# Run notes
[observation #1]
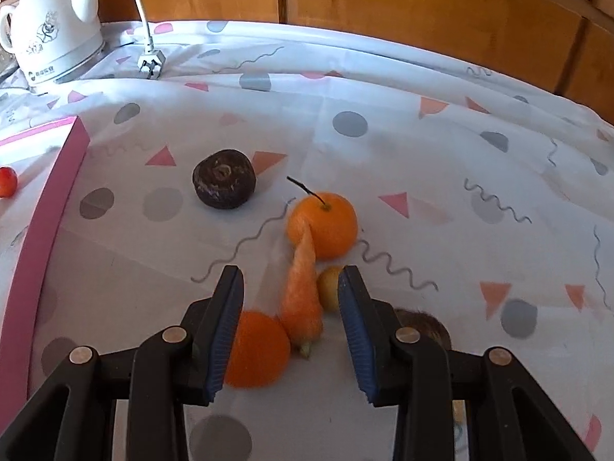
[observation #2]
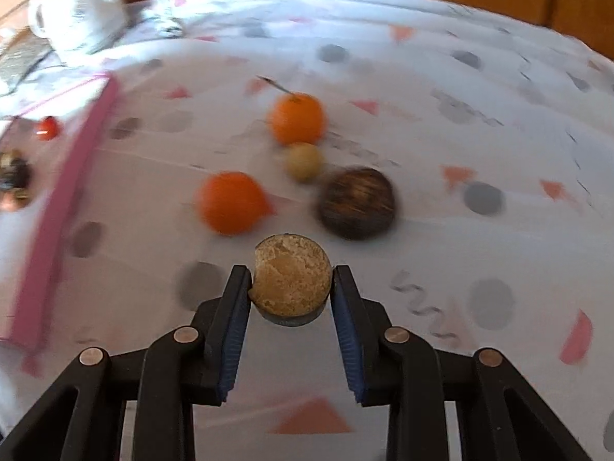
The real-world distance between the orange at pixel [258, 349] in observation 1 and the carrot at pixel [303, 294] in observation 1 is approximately 1.4 inches.
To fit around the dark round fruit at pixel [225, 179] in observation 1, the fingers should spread 1.6 inches.
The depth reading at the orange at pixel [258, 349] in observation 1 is 4.8 inches.
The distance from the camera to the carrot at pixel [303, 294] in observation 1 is 5.8 inches.
